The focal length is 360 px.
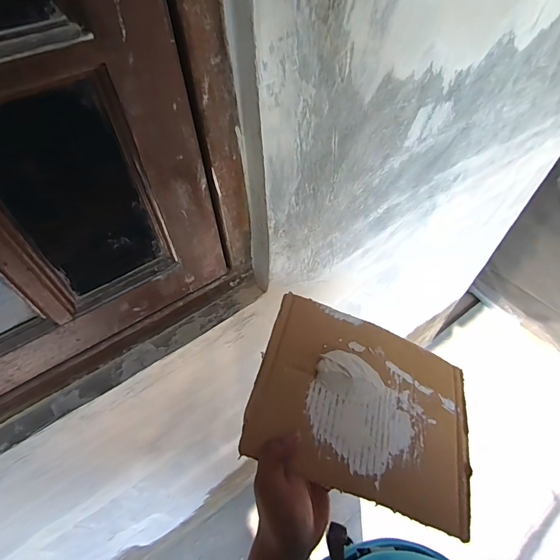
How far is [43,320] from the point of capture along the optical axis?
0.359 meters

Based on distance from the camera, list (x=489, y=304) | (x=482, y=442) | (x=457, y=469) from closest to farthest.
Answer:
1. (x=457, y=469)
2. (x=482, y=442)
3. (x=489, y=304)

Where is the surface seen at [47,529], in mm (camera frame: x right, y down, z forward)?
(-379, 408, 593)

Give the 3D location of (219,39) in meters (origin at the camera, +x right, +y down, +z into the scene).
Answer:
(-0.046, -0.184, 0.278)

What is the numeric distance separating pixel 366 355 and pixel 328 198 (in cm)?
19.2

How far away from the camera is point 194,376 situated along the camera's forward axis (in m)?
0.522

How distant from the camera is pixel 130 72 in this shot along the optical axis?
0.258 m

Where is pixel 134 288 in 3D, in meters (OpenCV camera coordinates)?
(-0.160, 0.009, 0.399)

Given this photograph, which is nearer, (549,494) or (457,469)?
(457,469)

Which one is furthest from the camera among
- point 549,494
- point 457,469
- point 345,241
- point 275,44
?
point 549,494

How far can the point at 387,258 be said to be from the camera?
686mm

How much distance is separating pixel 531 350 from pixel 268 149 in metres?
1.737

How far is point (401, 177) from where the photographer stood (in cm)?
51.5

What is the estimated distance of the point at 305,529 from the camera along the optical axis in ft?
1.007

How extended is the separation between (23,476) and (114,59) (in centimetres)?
47.2

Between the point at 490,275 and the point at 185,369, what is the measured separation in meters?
1.484

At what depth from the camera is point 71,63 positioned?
236 mm

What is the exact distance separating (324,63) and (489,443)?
1.678m

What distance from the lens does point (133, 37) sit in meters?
0.246

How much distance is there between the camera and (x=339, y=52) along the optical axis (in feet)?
1.028

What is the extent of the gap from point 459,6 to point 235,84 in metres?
0.247

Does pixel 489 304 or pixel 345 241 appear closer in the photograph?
pixel 345 241

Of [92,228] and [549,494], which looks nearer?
[92,228]
